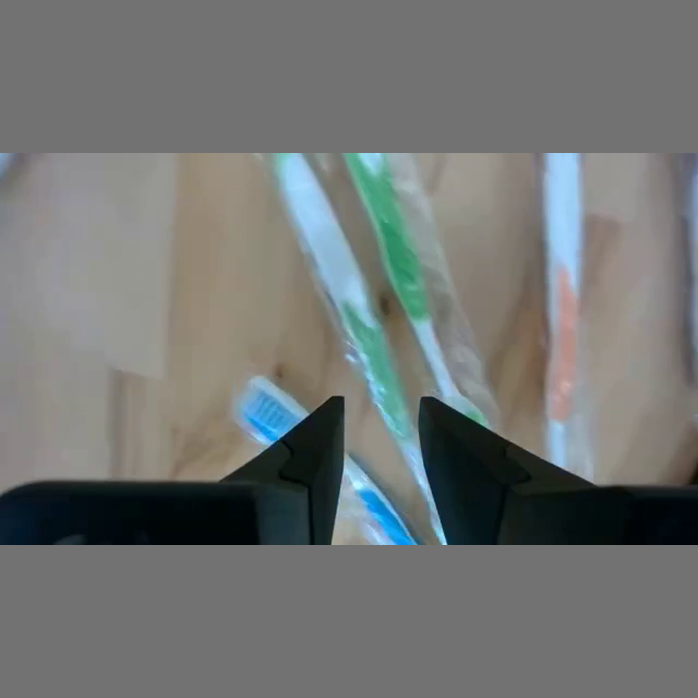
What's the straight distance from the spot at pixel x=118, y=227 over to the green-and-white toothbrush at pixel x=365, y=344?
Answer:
Roughly 9.6 centimeters.
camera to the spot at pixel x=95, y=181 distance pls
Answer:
I'd estimate 11.8 centimeters.
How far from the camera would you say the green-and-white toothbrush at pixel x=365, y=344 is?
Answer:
It's 13.4 centimeters away.
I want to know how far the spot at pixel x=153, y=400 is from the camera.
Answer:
The spot at pixel x=153, y=400 sits about 13.9 centimeters away.
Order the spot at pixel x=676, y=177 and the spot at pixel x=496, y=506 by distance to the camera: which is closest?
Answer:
The spot at pixel x=496, y=506, it seems.
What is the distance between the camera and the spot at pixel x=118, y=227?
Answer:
It's roughly 12.2 centimeters from the lens.
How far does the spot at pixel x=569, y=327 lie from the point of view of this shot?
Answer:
I'd say 13.1 centimeters.
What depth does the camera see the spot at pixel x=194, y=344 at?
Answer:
It's roughly 13.3 centimeters from the lens.
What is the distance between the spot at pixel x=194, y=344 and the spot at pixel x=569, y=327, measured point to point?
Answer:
My estimate is 14.1 centimeters.
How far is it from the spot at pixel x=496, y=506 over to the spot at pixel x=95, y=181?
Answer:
My estimate is 15.0 centimeters.
